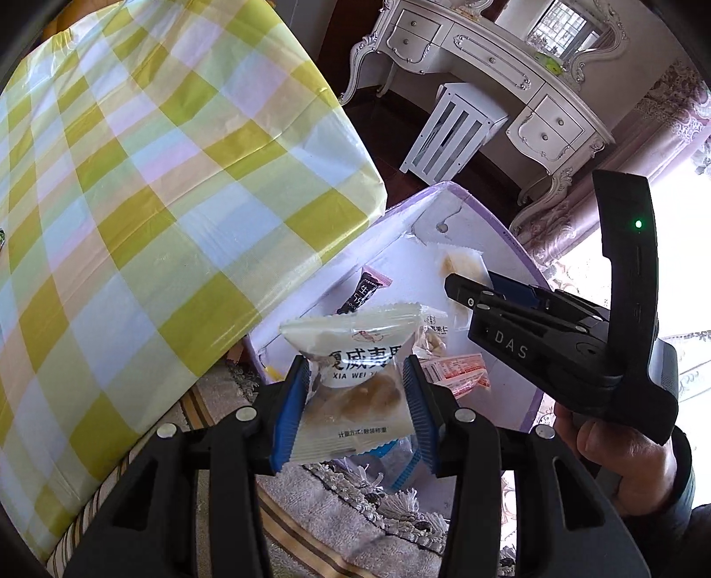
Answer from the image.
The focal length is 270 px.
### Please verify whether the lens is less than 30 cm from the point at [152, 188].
yes

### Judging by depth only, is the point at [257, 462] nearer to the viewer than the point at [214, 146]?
yes

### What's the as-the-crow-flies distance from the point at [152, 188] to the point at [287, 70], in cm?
15.5 cm

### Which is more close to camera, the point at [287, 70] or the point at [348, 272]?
the point at [287, 70]

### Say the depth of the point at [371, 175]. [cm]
22.6 cm

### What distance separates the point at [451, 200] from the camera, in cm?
32.7 cm

